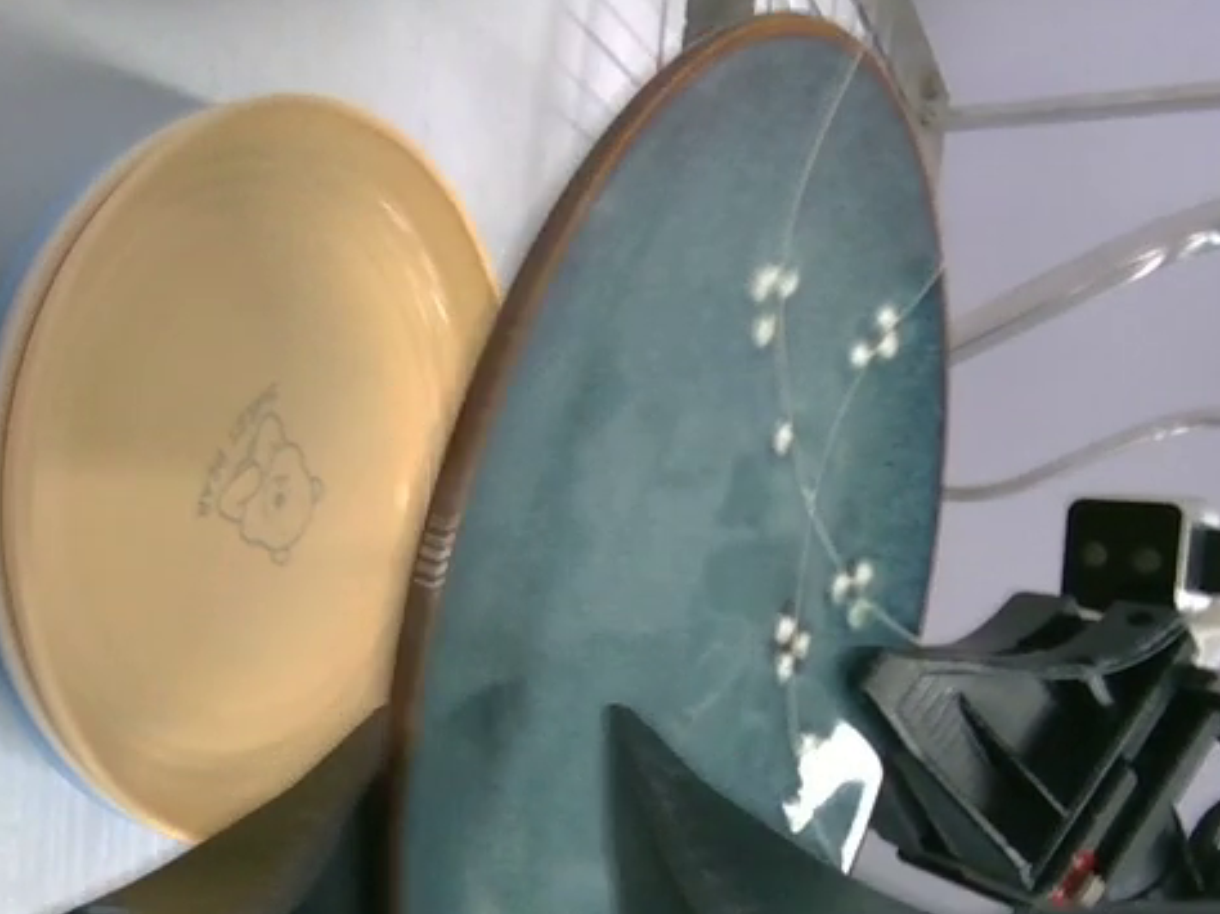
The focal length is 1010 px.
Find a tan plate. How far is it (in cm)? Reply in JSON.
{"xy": [263, 320], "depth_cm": 27.0}
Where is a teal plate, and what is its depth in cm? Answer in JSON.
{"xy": [688, 503], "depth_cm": 18.1}
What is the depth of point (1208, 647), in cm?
32.7
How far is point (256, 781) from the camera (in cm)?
29.3
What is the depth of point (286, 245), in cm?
26.8
